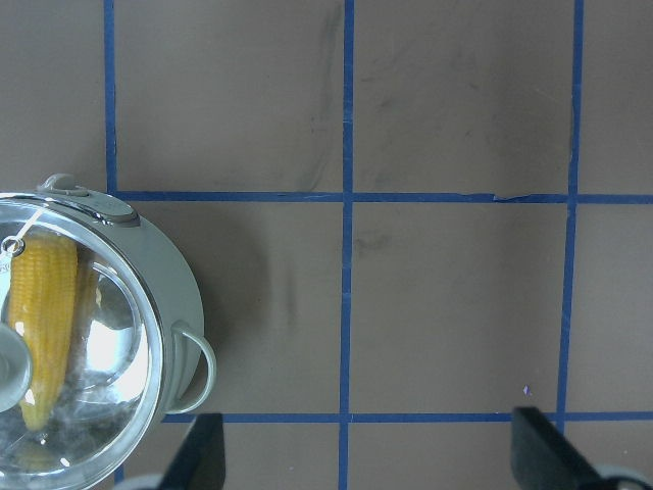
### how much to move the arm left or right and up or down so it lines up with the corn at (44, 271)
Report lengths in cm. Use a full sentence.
The in-plane displacement between the gripper axis and the corn at (44, 271) amounts to 25.3 centimetres to the left and 1.4 centimetres up.

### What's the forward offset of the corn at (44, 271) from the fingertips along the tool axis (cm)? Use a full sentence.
The approach depth from the fingertips to the corn at (44, 271) is about 24.0 centimetres.

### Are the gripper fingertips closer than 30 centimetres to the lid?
no

